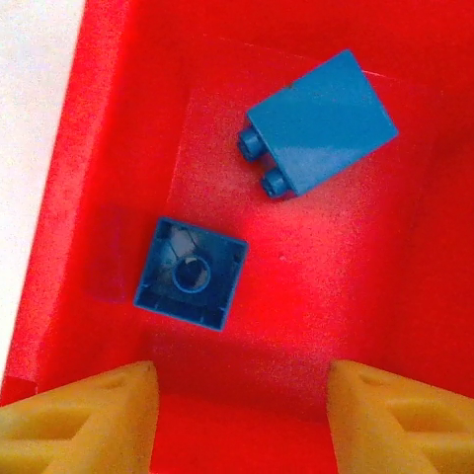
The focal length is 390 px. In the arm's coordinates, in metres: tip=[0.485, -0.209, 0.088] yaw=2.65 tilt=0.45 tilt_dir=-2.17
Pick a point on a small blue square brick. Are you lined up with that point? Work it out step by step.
Small blue square brick: pixel (190, 276)
Going straight down, the gripper lands at: (234, 325)
Offset right in the picture ~ -0.016 m
Offset up in the picture ~ 0.021 m
Picture right, in the arm's axes = (cos(yaw), sin(yaw)) = (cos(2.65), sin(2.65)) = (-0.882, 0.472)
Picture up, in the arm's axes = (-sin(yaw), cos(yaw)) = (-0.472, -0.882)
Move = offset right * picture right + offset up * picture up = -0.016 * (-0.882, 0.472) + 0.021 * (-0.472, -0.882) = (0.004, -0.026) m
Target = tip + move = (0.485, -0.209) + (0.004, -0.026) = (0.489, -0.235) m
Distance to move = sqrt(0.004**2 + (-0.026)**2) = 0.026 m
Lined up (within 0.02 m)? 0.026 >= 0.02, so no
